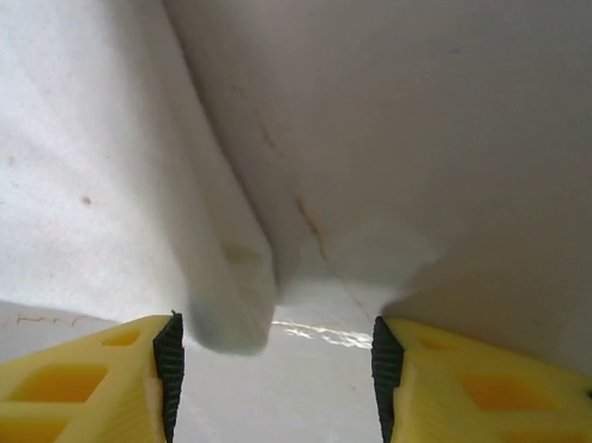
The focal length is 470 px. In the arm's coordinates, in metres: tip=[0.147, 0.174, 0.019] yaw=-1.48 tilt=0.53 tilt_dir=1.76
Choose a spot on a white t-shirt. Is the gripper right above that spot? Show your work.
White t-shirt: pixel (23, 146)
Spot straight below the gripper: (299, 310)
Offset right in the picture ≈ -0.082 m
Offset up in the picture ≈ 0.019 m
Picture right, in the arm's axes = (cos(yaw), sin(yaw)) = (cos(-1.48), sin(-1.48)) = (0.091, -0.996)
Picture up, in the arm's axes = (-sin(yaw), cos(yaw)) = (0.996, 0.091)
Move = offset right · picture right + offset up · picture up = -0.082 · (0.091, -0.996) + 0.019 · (0.996, 0.091) = (0.011, 0.083) m
New position = tip + move = (0.147, 0.174) + (0.011, 0.083) = (0.158, 0.257) m
Length of the move = √(0.011² + 0.083²) = 0.084 m
Lined up (within 0.02 m)? 0.084 ≥ 0.02, so no
